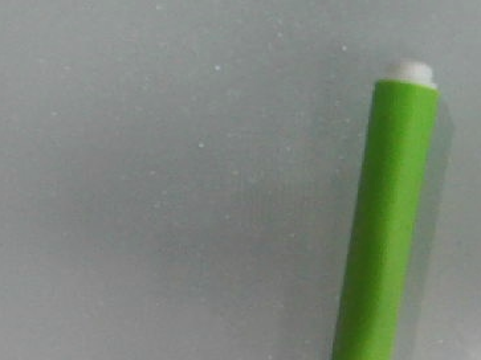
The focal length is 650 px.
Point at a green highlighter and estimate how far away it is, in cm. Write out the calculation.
Pixel: (403, 115)
Endpoints: (342, 288), (400, 298)
Apparent size = sqrt((400 - 342)^2 + (298 - 288)^2) = 59 px
Physical size ≈ 1.5 cm
Distance = focal length * physical size / apparent size = 650 * 1.5 / 59 = 16.5 cm
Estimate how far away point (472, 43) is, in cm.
16.6
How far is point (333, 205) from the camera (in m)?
0.17
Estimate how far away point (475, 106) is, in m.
0.17
